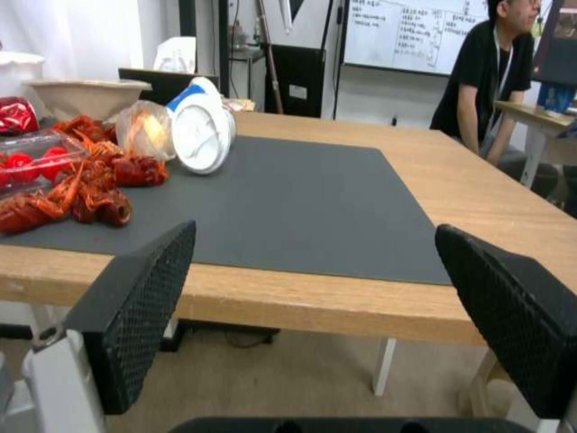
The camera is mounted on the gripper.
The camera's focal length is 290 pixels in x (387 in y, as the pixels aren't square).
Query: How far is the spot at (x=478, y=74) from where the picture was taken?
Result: 156.9 cm
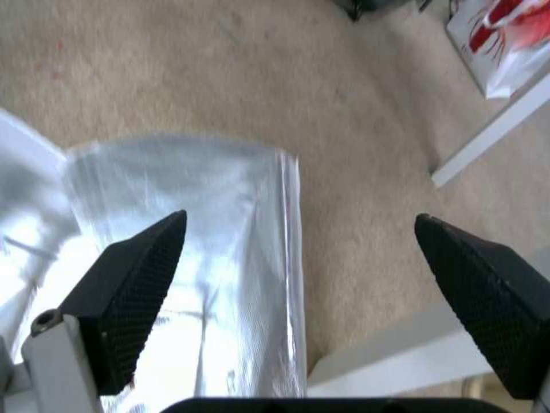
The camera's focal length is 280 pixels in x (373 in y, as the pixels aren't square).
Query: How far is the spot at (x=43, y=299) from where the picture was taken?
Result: 33.2 cm
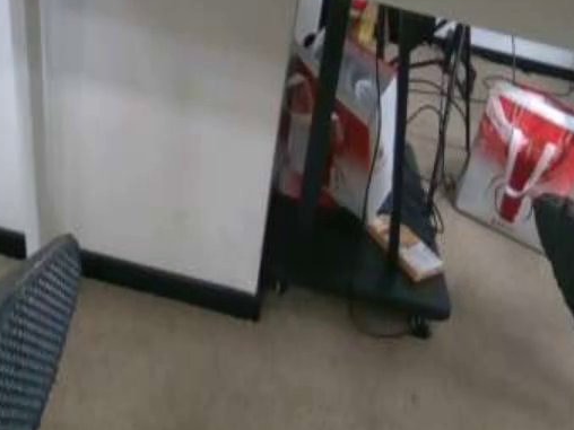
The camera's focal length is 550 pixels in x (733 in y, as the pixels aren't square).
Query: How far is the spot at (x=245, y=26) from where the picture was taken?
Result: 92.9 cm
